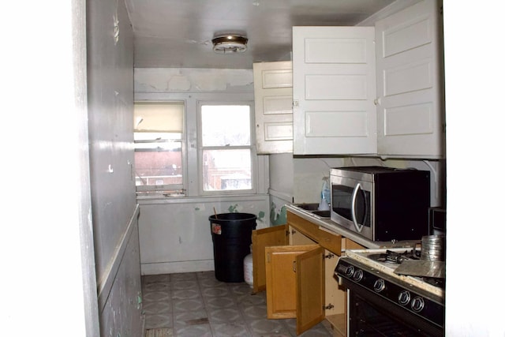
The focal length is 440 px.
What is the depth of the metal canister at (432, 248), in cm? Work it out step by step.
Opposite edges: (432, 235), (432, 261)
True size ~ 11.3 cm
Size in pixels = 261 - 235 = 26 px
Depth = focal length * true size / size in pixels = 440 * 11.3 / 26 = 191.2 cm
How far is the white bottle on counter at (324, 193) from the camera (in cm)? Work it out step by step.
Opposite edges: (327, 176), (323, 210)
True size ~ 29.8 cm
Size in pixels = sqrt((327 - 323)**2 + (210 - 176)**2) = 34 px
Depth = focal length * true size / size in pixels = 440 * 29.8 / 34 = 385.6 cm
